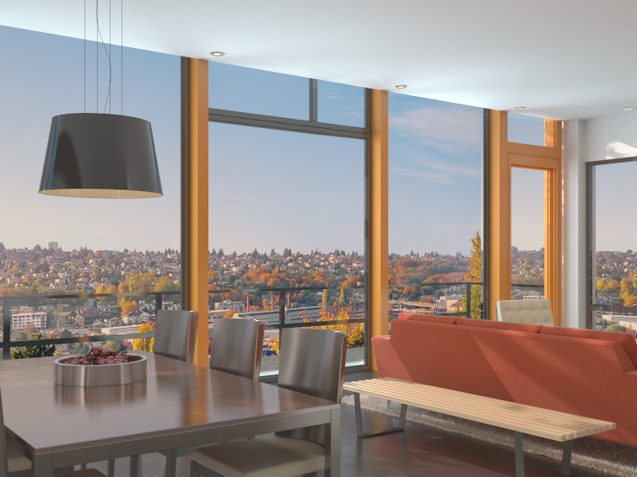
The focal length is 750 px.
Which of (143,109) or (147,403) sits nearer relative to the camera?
(147,403)

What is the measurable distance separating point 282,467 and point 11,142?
14.7 ft

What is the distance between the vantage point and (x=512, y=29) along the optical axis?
6079mm

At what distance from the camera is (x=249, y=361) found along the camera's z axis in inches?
155

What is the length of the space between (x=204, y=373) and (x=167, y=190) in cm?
361

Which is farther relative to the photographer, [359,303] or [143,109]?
[359,303]

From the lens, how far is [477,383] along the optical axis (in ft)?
17.1

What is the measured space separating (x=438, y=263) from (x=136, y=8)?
4.85 metres

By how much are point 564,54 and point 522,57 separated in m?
0.37

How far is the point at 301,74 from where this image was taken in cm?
767

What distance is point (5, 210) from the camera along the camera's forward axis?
20.6ft

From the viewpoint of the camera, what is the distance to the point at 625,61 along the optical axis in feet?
23.1

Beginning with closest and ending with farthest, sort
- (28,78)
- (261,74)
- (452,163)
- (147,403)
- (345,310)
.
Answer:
(147,403) → (28,78) → (261,74) → (345,310) → (452,163)

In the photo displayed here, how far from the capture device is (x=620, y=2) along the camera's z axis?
5381mm

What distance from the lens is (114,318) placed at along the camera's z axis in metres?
6.79

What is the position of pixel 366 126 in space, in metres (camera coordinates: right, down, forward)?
(0.54, -1.26, 8.45)

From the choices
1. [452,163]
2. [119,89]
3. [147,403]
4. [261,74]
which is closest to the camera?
[147,403]

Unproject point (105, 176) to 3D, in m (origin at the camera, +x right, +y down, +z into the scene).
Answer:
(-0.94, -0.27, 3.37)

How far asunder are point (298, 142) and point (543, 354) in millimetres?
4052

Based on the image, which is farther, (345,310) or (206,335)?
(345,310)

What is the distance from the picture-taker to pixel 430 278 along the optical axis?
9002 millimetres

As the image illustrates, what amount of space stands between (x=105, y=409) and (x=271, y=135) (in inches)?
203

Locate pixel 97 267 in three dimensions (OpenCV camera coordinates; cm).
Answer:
(-196, 26, 671)
